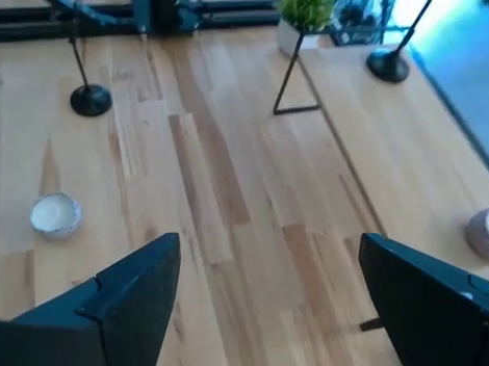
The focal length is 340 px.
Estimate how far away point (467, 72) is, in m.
2.225
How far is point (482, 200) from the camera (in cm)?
43.8
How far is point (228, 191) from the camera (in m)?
0.551
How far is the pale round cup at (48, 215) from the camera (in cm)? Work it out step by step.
Physical size ≈ 6.5 cm
Edge pixels: (30, 215), (81, 215)
Size in pixels = 81 − 30 = 51 px
Distance = focal length × physical size / size in pixels = 340 × 6.5 / 51 = 43.3 cm
